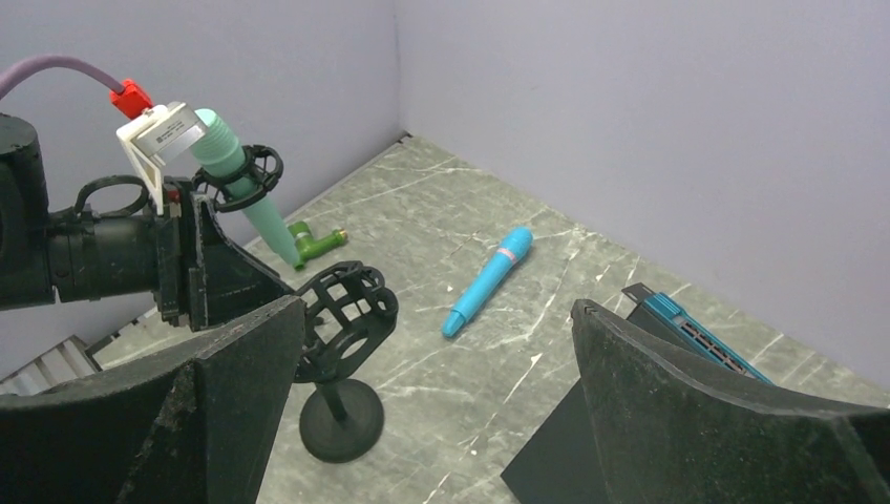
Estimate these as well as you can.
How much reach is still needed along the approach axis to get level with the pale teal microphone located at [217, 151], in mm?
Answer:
276 millimetres
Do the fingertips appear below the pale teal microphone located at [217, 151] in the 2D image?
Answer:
yes
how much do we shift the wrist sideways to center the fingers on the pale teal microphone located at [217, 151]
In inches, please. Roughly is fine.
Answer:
left 9 inches
